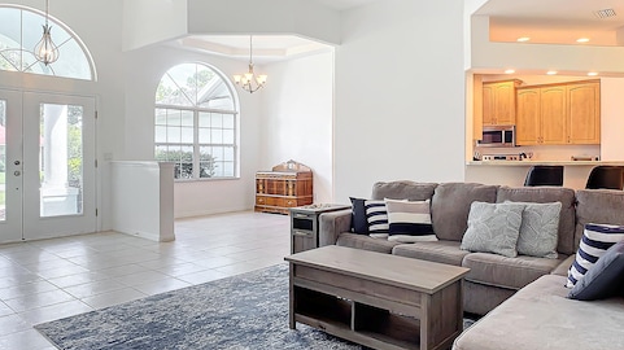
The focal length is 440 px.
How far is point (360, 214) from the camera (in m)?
4.205
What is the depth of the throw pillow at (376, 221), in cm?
411.1
